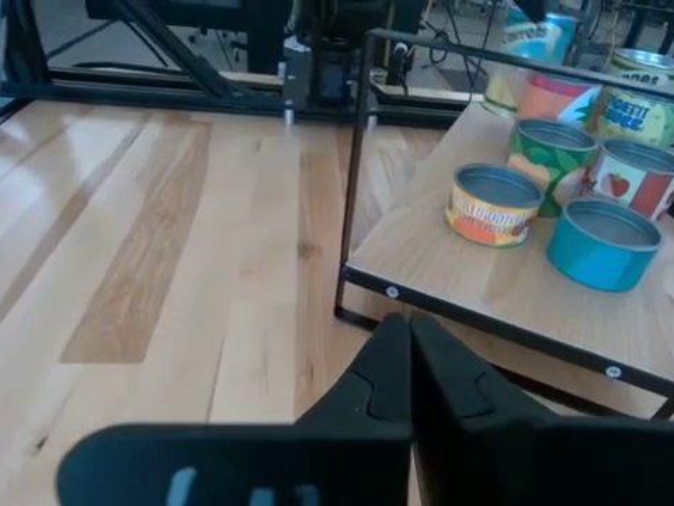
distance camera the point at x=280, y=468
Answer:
0.03 meters
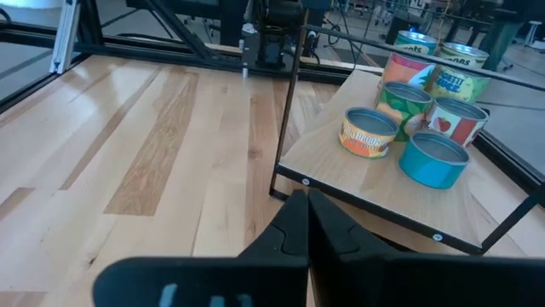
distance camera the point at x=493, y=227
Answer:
0.32 meters
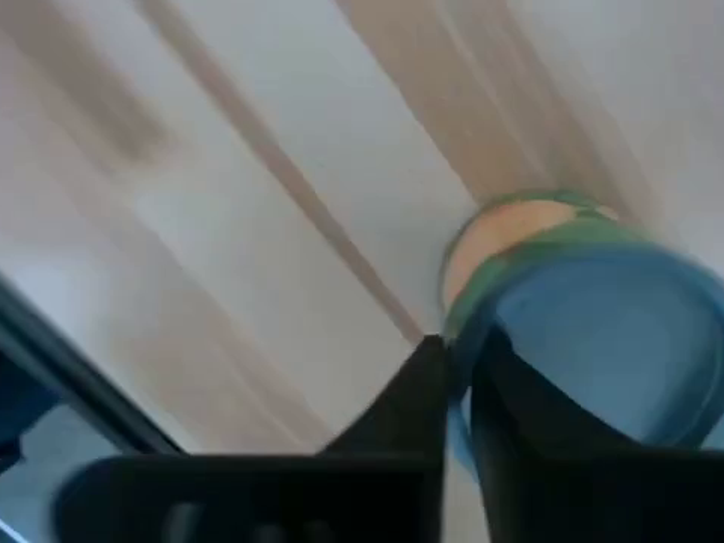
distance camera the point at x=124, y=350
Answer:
0.18 meters
